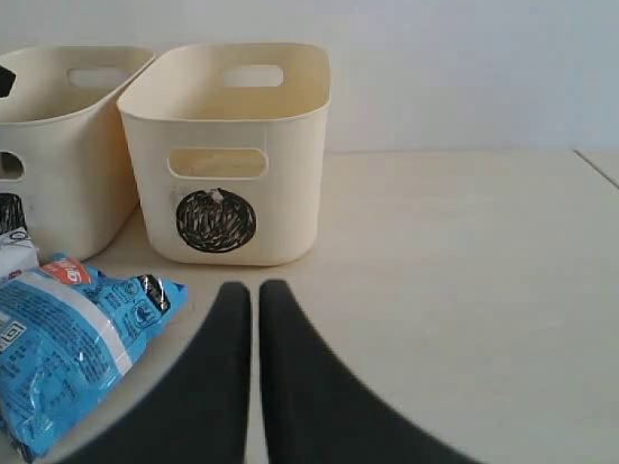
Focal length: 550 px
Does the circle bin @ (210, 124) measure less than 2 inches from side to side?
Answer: no
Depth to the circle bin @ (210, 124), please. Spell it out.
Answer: sixteen inches
